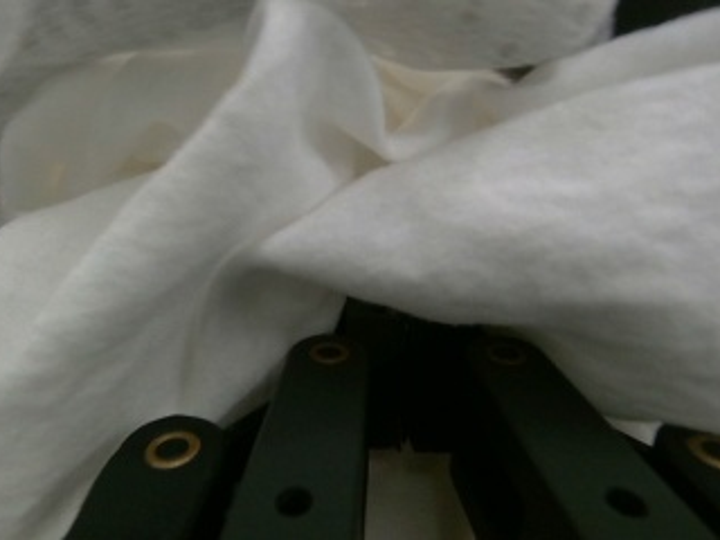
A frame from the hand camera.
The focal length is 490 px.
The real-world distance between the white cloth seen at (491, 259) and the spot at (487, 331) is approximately 2.4 centimeters.
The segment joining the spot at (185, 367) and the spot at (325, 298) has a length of 2.4 centimeters.
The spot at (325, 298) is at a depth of 8.0 centimeters.
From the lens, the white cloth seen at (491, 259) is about 6.1 centimeters away.
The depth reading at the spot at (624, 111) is 6.2 centimeters.
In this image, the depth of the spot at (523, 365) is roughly 7.1 centimeters.
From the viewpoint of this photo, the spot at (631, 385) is 6.6 centimeters away.
